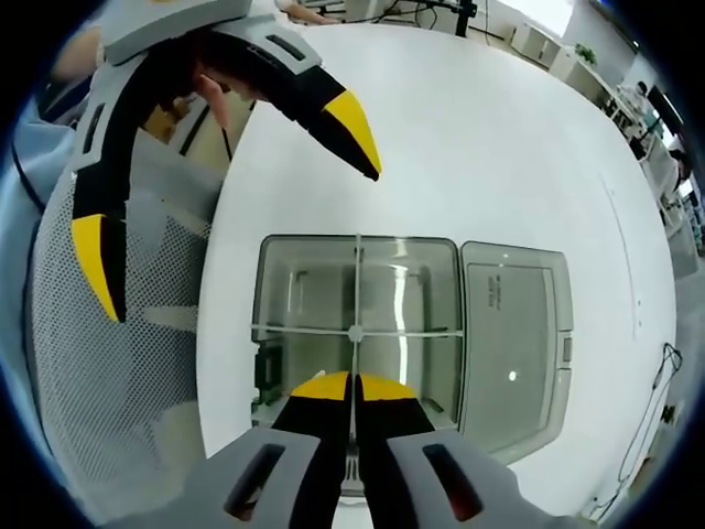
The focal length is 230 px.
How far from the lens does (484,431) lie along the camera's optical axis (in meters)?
0.120

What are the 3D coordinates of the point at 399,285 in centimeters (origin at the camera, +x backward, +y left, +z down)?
(-16.6, -3.3, 1.2)

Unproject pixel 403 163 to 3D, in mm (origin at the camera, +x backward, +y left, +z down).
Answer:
(-195, -46, -98)

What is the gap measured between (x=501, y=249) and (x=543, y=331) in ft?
0.251

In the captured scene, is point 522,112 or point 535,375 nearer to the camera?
point 535,375

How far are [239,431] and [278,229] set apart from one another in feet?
0.567

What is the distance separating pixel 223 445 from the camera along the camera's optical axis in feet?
0.444

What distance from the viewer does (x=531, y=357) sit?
0.424 feet

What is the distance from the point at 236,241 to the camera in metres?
0.181

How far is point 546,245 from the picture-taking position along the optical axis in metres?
0.172

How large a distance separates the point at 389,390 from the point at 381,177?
0.167m

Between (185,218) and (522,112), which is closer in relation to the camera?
(185,218)

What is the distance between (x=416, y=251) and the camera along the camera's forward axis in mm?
137

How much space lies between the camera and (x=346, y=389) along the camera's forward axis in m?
0.090

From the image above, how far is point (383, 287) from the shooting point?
0.546 ft

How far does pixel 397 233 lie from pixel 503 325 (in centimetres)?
10.6

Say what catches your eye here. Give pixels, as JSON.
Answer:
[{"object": "thin clear divider", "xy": [355, 290]}, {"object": "mesh chair", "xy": [144, 364]}]

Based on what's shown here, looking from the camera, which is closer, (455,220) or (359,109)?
(359,109)
